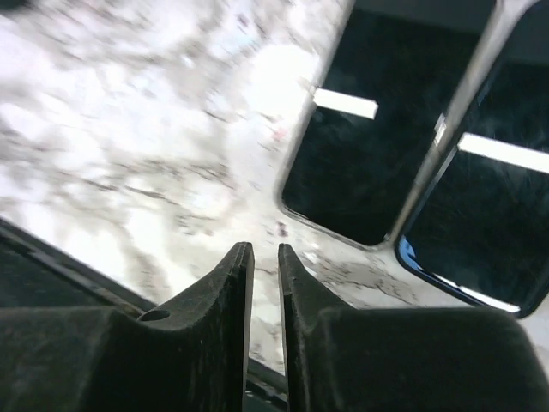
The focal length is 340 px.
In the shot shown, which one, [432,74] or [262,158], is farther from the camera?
[262,158]

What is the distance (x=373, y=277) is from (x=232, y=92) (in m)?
0.148

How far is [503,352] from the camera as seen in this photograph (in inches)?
1.22

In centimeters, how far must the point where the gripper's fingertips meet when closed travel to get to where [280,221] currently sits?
7.0

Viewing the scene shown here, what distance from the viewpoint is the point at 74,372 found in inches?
1.19

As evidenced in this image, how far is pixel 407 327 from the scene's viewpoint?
0.032 meters

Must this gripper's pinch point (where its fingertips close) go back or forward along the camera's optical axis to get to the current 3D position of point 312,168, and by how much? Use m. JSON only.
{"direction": "forward", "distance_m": 0.050}

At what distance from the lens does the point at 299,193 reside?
7.99 inches

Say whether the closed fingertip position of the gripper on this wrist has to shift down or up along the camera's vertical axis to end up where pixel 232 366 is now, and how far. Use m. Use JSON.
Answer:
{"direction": "down", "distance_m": 0.021}

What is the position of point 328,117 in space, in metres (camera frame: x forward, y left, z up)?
(0.193, -0.029, 0.052)

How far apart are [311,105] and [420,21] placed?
7.1 centimetres

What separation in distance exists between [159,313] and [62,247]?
26.0cm

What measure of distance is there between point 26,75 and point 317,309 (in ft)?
1.082

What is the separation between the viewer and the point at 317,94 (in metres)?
0.195

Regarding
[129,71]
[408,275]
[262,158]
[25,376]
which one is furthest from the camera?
[129,71]

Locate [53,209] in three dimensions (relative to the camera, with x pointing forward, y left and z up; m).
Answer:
(0.282, 0.190, 0.000)

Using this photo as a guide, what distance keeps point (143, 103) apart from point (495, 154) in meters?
0.227

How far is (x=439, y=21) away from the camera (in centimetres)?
17.0

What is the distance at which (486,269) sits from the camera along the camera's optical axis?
0.173 metres

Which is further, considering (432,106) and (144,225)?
(144,225)

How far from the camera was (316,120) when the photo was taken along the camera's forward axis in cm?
19.5

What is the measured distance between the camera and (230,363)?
3.23 inches

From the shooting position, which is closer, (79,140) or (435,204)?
(435,204)

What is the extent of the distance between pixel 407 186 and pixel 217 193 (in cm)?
12.2

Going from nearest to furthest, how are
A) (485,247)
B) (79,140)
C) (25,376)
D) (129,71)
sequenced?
(25,376), (485,247), (129,71), (79,140)

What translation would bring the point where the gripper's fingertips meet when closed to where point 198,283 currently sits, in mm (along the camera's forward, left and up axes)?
(-52, 17, -2)

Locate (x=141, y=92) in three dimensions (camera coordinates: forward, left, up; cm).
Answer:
(24.4, 9.9, 8.5)
